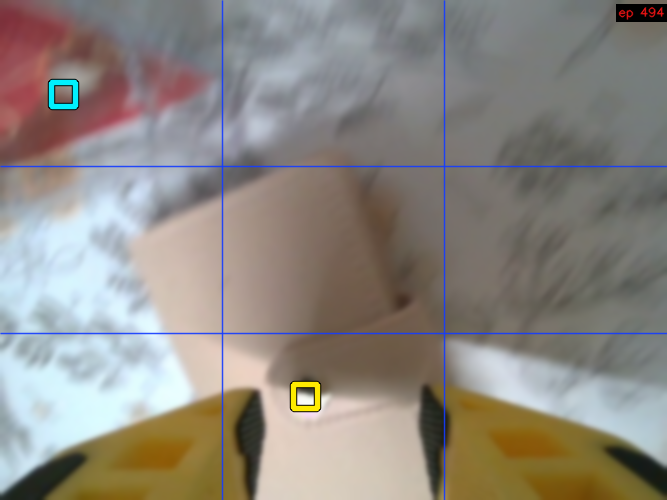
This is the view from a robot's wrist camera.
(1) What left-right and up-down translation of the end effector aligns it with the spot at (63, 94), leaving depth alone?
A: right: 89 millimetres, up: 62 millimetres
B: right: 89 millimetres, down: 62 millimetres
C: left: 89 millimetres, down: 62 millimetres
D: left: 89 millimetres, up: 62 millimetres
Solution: D
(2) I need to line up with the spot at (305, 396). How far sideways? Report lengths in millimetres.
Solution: left: 10 millimetres
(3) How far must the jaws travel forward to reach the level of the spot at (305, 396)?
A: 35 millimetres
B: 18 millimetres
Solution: B
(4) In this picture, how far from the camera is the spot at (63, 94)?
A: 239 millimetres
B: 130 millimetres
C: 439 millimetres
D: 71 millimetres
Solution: B
